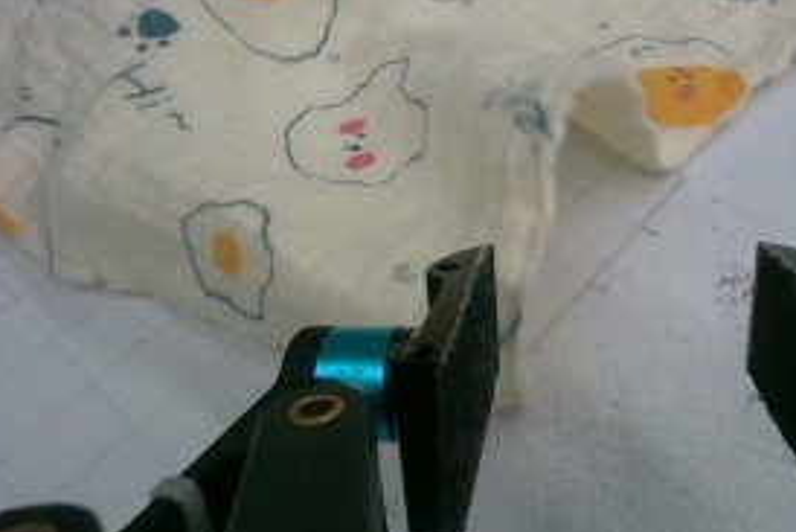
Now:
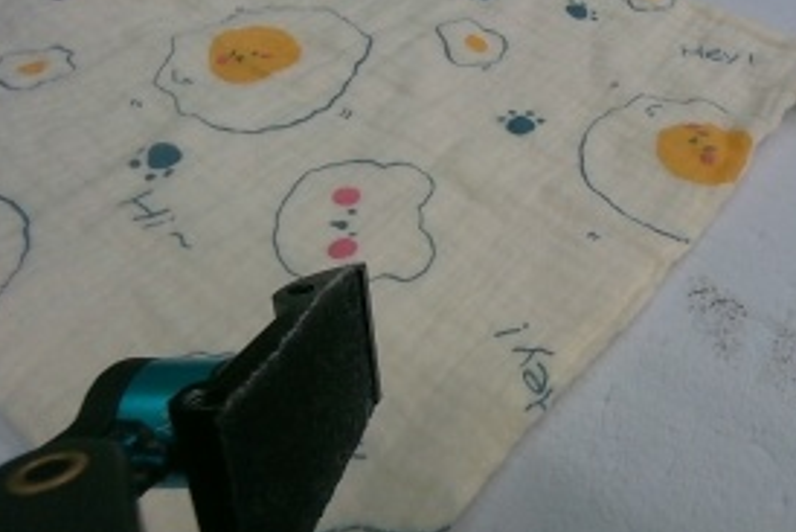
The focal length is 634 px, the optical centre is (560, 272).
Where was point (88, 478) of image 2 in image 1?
on the gripper
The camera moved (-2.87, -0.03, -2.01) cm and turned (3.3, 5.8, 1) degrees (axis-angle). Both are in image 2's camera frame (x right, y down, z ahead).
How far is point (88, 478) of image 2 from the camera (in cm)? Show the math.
In image 1: it moves with the camera, so can't triangulate
Estimated depth ≈ 5.6 cm
